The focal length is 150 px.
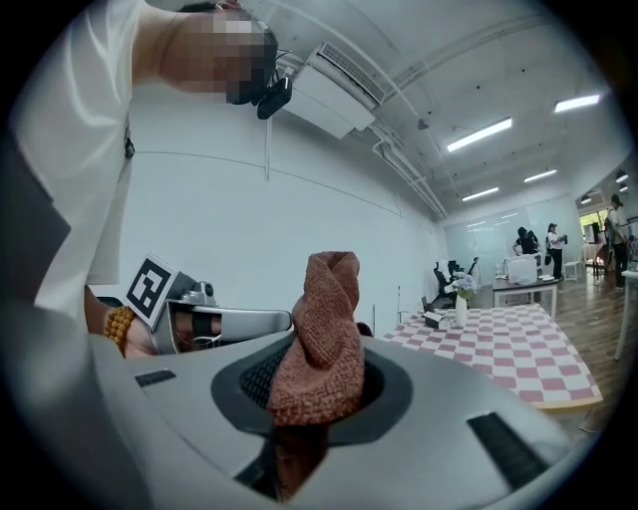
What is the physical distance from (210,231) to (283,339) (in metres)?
1.040

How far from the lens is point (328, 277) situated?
3.83 inches

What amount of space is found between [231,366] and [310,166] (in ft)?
5.420

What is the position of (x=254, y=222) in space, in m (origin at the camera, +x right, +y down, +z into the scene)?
(-0.449, -0.245, 1.032)

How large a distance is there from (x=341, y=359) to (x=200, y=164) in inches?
53.36

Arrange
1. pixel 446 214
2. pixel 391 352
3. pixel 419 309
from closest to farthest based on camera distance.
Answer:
pixel 391 352
pixel 419 309
pixel 446 214

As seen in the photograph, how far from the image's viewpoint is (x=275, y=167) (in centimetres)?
117.8

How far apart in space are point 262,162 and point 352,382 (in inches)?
56.51

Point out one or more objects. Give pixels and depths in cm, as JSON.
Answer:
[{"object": "cloth", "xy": [321, 340], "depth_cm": 7.9}]

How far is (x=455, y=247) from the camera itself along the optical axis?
11.400 feet

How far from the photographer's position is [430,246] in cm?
329.7

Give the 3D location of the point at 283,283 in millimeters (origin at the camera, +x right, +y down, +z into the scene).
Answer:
(-248, 197, 1095)

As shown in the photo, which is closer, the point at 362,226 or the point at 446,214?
the point at 362,226

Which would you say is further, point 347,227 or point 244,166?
point 347,227

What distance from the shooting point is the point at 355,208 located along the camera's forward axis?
5.592 ft

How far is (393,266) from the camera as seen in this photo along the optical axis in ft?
6.661

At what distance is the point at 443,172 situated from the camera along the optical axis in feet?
9.857

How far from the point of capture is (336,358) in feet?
0.235
